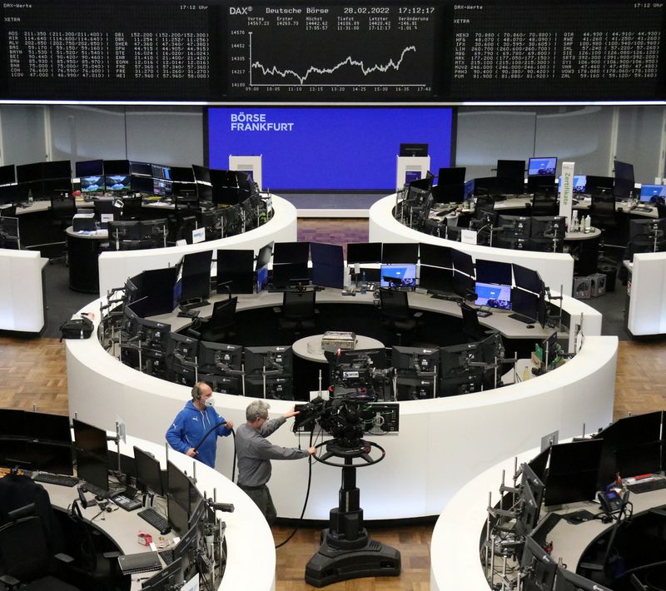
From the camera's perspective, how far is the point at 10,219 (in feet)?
41.0

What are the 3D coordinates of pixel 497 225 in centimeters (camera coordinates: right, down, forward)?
(208, -88, 1280)

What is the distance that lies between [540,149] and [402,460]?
1159cm

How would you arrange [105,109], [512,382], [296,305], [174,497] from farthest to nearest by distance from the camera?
[105,109], [296,305], [512,382], [174,497]

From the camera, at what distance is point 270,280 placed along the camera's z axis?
11.1 metres

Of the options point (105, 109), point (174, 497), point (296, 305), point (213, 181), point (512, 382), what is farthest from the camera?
point (105, 109)

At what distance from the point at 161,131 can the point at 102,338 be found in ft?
30.5

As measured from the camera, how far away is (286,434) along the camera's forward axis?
289 inches

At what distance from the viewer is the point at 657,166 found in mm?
18000

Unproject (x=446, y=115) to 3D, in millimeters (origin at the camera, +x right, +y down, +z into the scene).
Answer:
(1955, -3101, 17391)

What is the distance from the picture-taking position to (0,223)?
12.6 metres

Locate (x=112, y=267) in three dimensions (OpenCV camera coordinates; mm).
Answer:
(-2458, -311, 11281)

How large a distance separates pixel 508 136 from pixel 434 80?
2.20 m

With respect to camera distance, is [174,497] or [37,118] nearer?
[174,497]

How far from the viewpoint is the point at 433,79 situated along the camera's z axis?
53.7 feet

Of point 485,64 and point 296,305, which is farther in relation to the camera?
point 485,64

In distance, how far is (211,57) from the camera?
16250 mm

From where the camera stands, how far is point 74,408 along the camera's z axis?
8766mm

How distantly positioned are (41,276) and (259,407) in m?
5.60

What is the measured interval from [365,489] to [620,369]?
15.0ft

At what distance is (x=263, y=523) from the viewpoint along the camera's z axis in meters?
5.88

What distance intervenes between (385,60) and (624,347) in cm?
682
